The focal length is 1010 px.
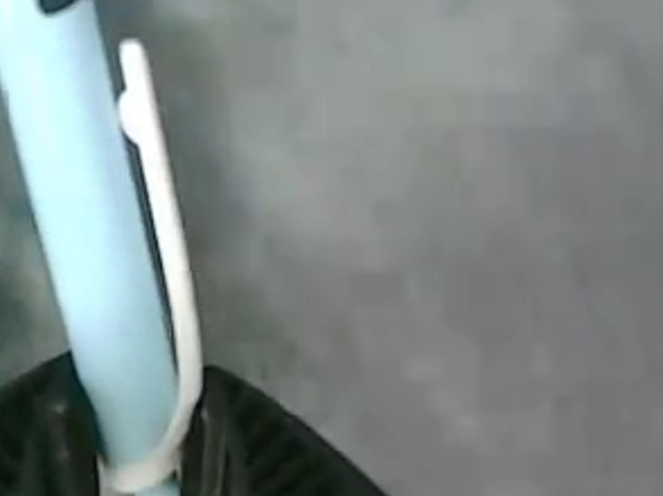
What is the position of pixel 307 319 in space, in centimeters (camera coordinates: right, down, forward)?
(-0.3, 0.9, 12.4)

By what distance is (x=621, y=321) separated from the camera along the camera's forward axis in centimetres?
13.1

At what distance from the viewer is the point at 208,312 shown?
121 mm

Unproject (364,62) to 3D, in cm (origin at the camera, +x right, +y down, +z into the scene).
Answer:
(0.4, -2.0, 11.2)

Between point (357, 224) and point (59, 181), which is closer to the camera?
point (59, 181)

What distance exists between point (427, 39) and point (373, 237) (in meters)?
0.02

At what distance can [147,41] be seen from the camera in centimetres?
10.7

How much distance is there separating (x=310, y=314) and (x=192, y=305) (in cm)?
1.8

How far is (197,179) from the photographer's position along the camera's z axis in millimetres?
114

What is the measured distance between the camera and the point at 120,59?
107mm

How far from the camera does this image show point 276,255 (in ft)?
0.39

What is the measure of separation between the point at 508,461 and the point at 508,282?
2.6 cm

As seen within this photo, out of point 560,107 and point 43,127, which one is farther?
point 560,107

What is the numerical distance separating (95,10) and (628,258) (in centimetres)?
6.9

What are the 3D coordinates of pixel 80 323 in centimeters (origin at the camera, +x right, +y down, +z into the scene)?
(-2.7, 0.8, 10.8)

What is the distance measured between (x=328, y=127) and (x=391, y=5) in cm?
1.5

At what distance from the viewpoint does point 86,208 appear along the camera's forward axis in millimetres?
101

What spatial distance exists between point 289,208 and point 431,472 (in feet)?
0.14

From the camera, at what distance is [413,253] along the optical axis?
122 millimetres

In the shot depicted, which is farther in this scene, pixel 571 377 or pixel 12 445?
pixel 571 377

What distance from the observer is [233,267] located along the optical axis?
0.12 metres
